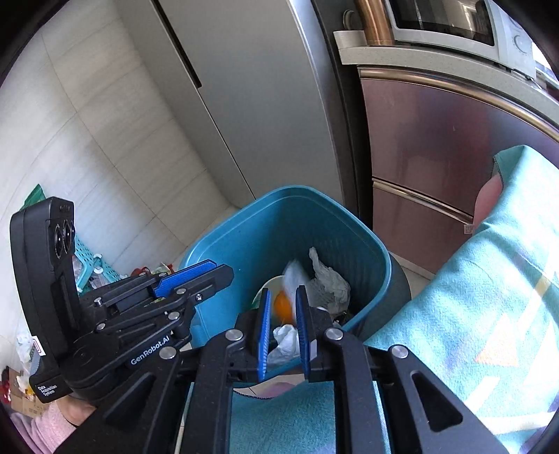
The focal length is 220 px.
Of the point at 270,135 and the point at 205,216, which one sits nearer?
the point at 270,135

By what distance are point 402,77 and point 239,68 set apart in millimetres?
398

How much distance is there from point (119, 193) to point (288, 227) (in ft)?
3.606

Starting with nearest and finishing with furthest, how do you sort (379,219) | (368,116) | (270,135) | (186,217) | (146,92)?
(368,116), (270,135), (379,219), (146,92), (186,217)

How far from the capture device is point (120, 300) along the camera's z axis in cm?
12.8

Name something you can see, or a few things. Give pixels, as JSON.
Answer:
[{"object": "teal cloth", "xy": [472, 297]}]

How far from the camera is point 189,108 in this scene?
74.7 centimetres

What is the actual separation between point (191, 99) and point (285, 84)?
517 mm

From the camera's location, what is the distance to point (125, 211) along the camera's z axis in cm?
97.2

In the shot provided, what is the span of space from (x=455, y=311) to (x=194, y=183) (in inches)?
53.50

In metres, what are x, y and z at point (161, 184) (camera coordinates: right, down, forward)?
(-0.688, -0.335, 1.073)

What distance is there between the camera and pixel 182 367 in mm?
63

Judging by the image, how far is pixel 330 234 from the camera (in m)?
0.257

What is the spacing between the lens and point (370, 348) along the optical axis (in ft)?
0.239

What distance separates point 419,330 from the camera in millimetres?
86

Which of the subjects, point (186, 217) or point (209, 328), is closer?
point (209, 328)

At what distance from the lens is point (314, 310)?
0.322 ft

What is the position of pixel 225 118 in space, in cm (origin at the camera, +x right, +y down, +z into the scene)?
(-19.9, -44.0, 65.5)
